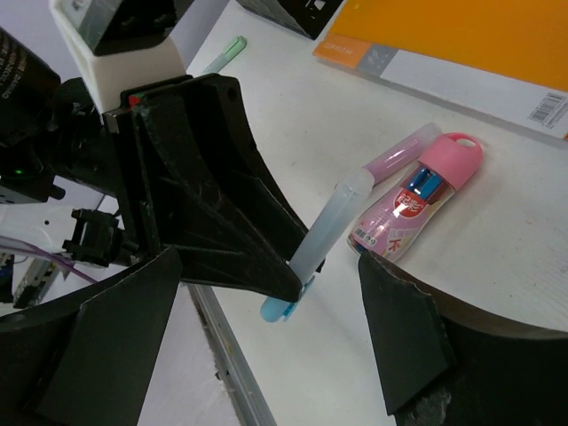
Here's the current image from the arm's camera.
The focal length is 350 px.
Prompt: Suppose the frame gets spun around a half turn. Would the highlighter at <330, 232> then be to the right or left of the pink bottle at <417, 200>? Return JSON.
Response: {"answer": "right"}

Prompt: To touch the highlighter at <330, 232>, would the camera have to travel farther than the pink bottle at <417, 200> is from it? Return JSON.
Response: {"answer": "no"}

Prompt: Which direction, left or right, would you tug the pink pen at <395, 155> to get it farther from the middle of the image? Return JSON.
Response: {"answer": "right"}

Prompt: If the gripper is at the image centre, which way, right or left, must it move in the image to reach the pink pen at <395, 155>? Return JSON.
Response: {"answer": "right"}

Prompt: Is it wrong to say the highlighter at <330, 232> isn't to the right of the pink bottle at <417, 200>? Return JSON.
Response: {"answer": "no"}

